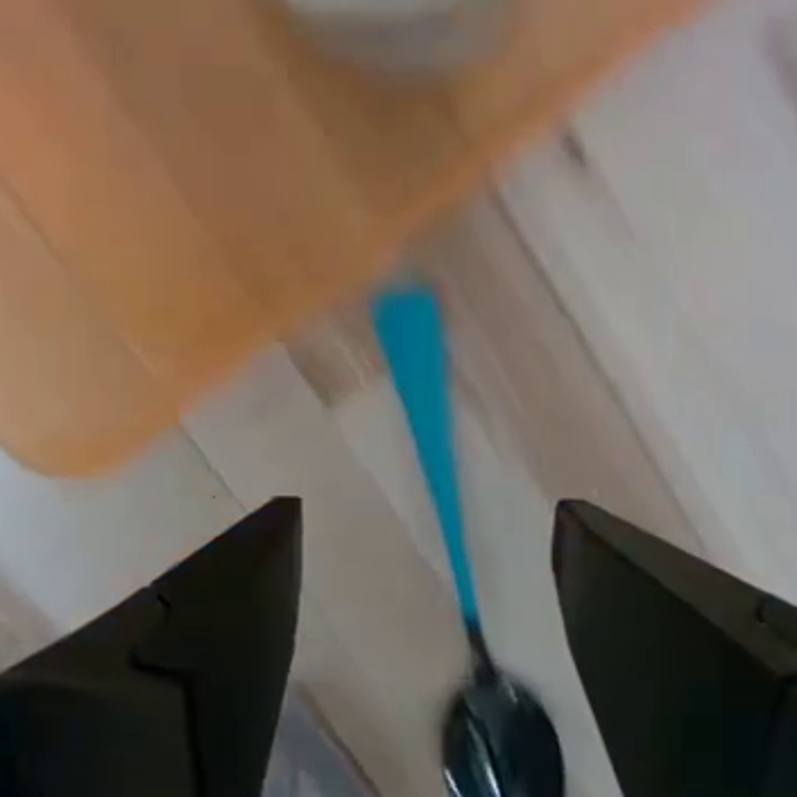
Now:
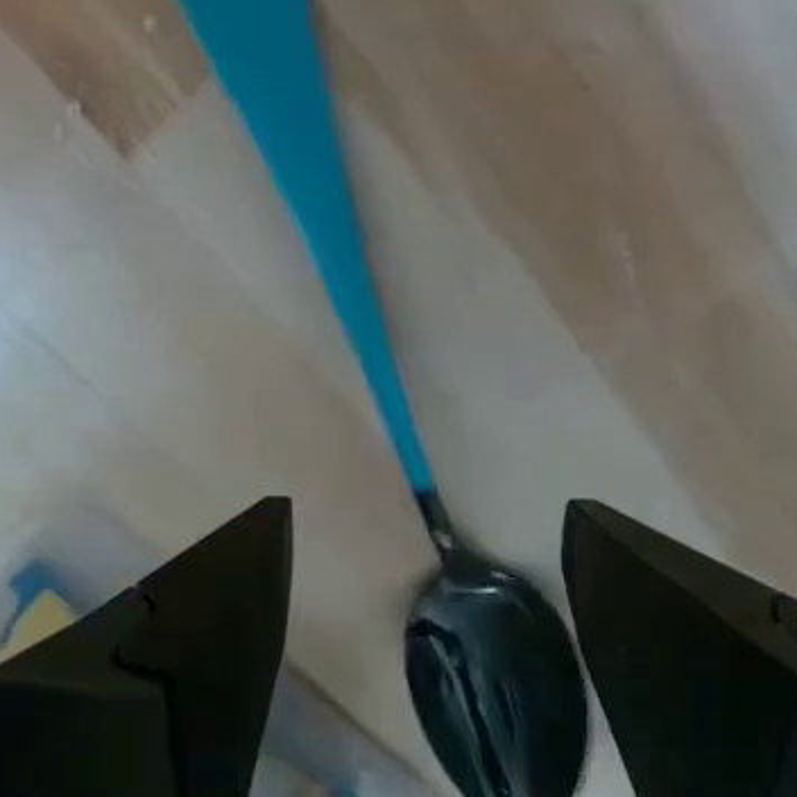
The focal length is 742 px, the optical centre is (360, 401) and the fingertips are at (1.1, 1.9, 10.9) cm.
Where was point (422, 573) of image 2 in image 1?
[458, 685]
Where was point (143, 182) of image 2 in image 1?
[336, 425]
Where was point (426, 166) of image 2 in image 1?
[494, 438]
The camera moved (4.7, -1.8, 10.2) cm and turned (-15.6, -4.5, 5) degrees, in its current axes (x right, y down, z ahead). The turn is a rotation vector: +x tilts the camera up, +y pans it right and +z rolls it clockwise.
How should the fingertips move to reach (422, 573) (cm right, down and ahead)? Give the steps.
In image 1: (458, 685)
Lens distortion: small
Without the rotation = (458, 685) rotated by (15.6, 4.5, -5) degrees = (525, 461)
Shift in y = 461 - 573 = -112 px
Pixels from centre = 461 - 401 = 60 px
Depth = (focal length × move down - pixels from centre × move ahead) / shift = (742 × (-1.8) - 60 × 10.2) / (-112) = (-1335.6 - 612) / (-112) = -1947.6 / (-112) = 17.4 cm
Right of the camera = (x - centre x) × depth / focal length = (422 - 360) × 17.4 / 742 = 1.5 cm
Down from the camera = (y - centre y) × depth / focal length = (573 - 401) × 17.4 / 742 = 4.0 cm
From the fingertips = (right, down, depth) - fingertips = (1.5, 4.0, 17.4) - (1.1, 1.9, 10.9) = (0.4, 2.1, 6.5) cm
Is that point where the fingertips would close? no
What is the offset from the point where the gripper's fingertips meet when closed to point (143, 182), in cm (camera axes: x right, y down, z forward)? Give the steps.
In image 1: (336, 425)
Lens distortion: small
Without the rotation = (336, 425) rotated by (15.6, 4.5, -5) degrees = (388, 219)
Shift in x = 388 - 143 = 245 px
Pixels from centre = 388 - 360 = 28 px
Depth = (focal length × move right - pixels from centre × move ahead) / shift = (742 × 4.7 - 28 × 10.2) / 245 = (3487.4 - 285.6) / 245 = 3201.8 / 245 = 13.1 cm
Right of the camera = (x - centre x) × depth / focal length = (143 - 360) × 13.1 / 742 = -3.8 cm
Down from the camera = (y - centre y) × depth / focal length = (182 - 401) × 13.1 / 742 = -3.9 cm
From the fingertips = (right, down, depth) - fingertips = (-3.8, -3.9, 13.1) - (1.1, 1.9, 10.9) = (-4.9, -5.8, 2.2) cm
Is that point where the fingertips would close? no
